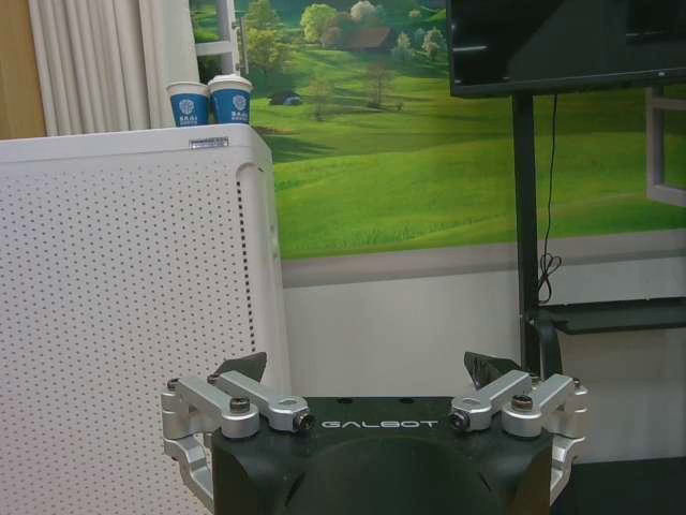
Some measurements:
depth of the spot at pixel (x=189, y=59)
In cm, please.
109.8 cm.
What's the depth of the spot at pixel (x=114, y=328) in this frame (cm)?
76.8 cm.
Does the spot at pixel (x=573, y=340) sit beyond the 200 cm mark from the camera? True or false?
False.
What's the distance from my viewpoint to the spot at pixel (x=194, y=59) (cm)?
110.9 cm.
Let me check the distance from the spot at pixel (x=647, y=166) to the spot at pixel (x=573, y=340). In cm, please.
54.8 cm.
